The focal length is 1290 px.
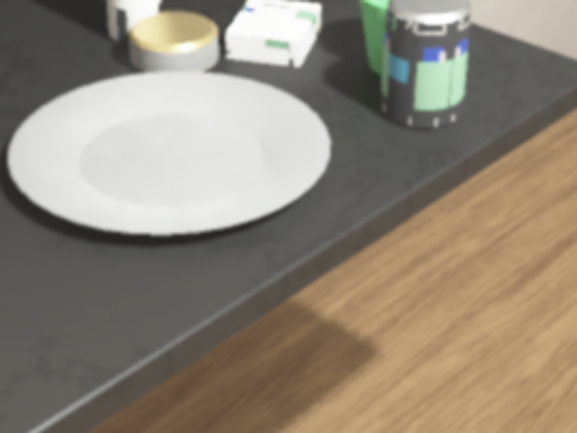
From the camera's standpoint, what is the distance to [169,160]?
109.7cm

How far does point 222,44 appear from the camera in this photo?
1296 millimetres

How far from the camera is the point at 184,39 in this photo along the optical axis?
122.3cm

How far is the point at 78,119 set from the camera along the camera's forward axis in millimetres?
1142

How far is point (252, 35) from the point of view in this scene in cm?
124.8

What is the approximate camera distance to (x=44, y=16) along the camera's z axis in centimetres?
134.8

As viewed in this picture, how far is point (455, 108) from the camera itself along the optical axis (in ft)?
3.775

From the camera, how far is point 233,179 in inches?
42.18
